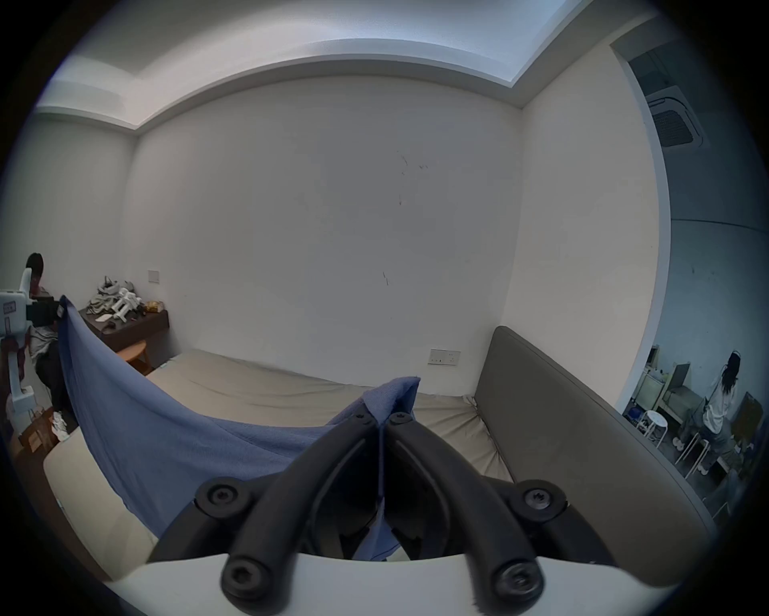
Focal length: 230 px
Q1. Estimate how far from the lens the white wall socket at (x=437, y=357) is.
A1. Approximately 1.230 m.

